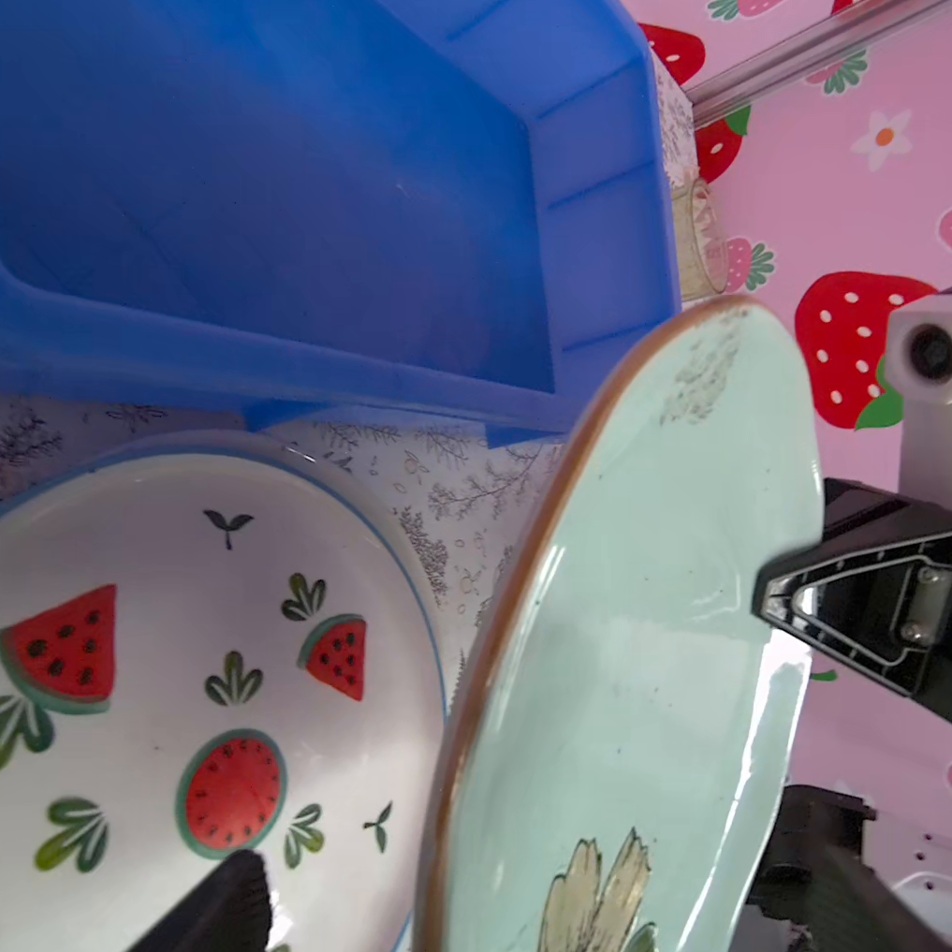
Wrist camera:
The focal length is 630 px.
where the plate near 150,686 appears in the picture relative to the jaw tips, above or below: Above.
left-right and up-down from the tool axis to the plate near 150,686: Left 12.5 cm, then down 4.6 cm.
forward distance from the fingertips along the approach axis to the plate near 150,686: 9.9 cm.
